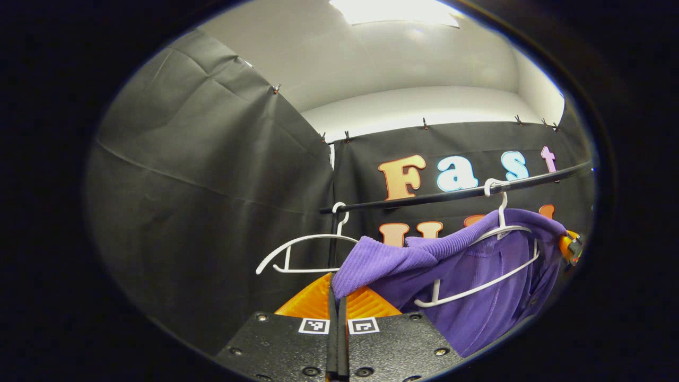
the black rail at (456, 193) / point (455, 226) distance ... 22.3 inches
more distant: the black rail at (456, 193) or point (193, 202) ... point (193, 202)
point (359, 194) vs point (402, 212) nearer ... point (402, 212)
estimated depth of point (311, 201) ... 32.6 inches
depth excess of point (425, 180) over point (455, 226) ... 6.6 inches
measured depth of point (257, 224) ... 19.6 inches
